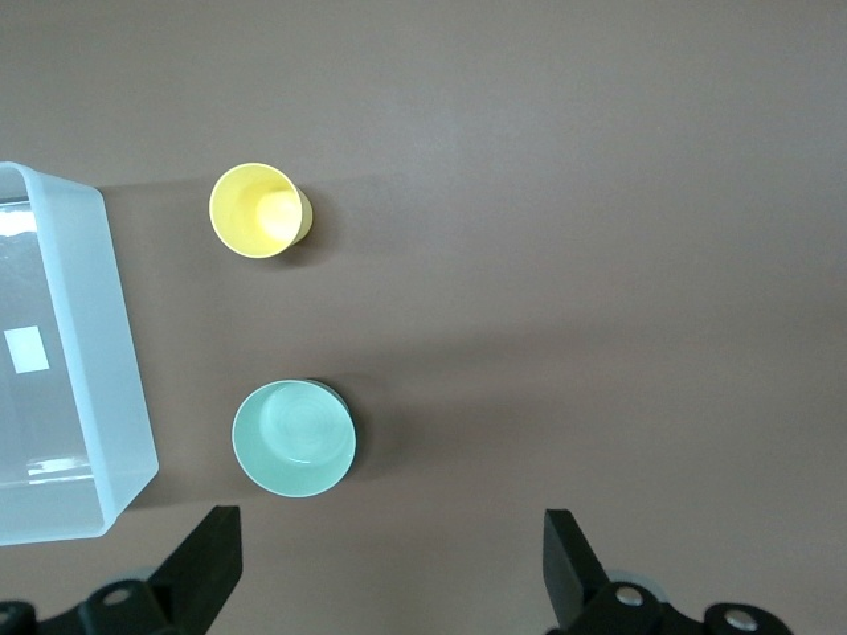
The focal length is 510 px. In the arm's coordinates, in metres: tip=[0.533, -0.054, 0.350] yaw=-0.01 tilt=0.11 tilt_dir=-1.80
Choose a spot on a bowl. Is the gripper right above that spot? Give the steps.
Bowl: at (294, 439)
Spot straight below the gripper: (425, 316)
Offset right in the picture ≈ -0.140 m
Offset up in the picture ≈ -0.128 m
Picture right, in the arm's axes = (cos(yaw), sin(yaw)) = (cos(-0.01), sin(-0.01)) = (1.000, -0.010)
Picture up, in the arm's axes = (-sin(yaw), cos(yaw)) = (0.010, 1.000)
Move = offset right · picture right + offset up · picture up = -0.140 · (1.000, -0.010) + (-0.128) · (0.010, 1.000) = (-0.141, -0.127) m
Target = tip + move = (0.533, -0.054) + (-0.141, -0.127) = (0.392, -0.181) m
Distance to move = √((-0.141)² + (-0.127)²) = 0.190 m
Lined up (within 0.02 m)? 0.190 ≥ 0.02, so no
